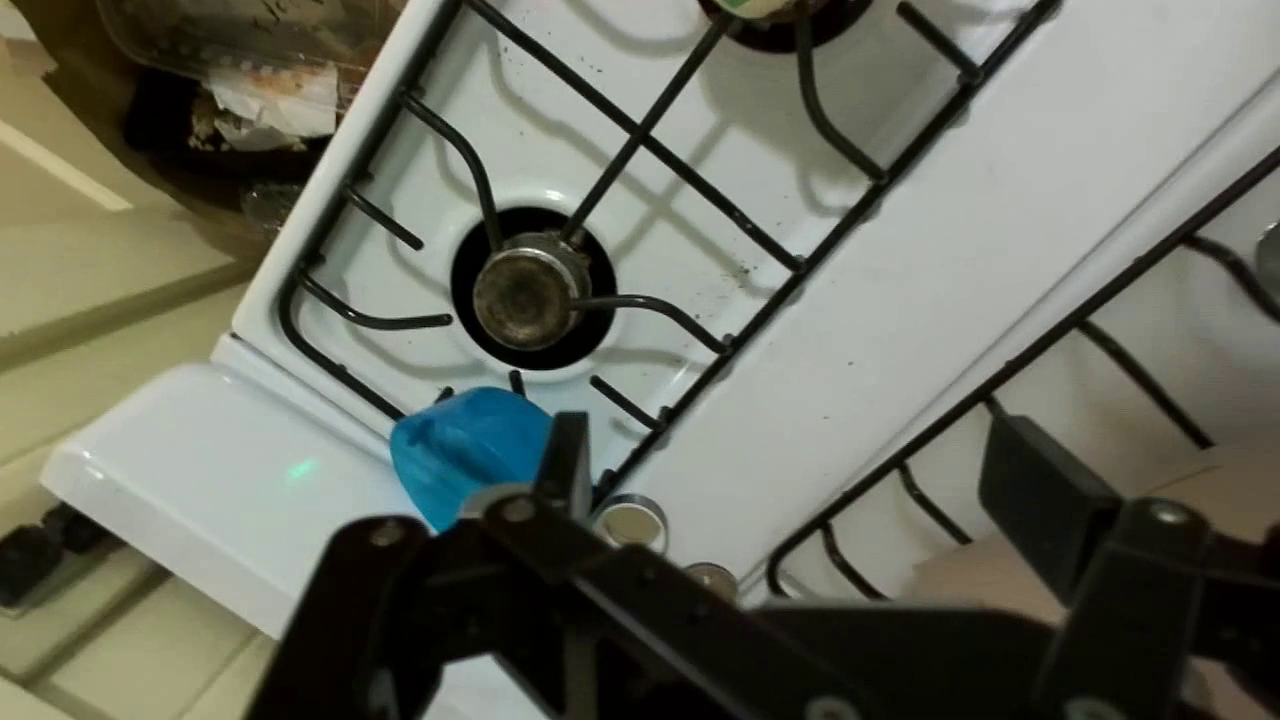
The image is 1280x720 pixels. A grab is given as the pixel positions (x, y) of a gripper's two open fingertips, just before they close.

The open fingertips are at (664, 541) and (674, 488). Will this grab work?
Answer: No

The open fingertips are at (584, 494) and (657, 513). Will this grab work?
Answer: No

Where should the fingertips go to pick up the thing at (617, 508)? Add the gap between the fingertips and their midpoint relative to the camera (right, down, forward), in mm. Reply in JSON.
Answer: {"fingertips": [[630, 532], [640, 480]], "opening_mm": 38, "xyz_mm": [-6, 90, 460]}

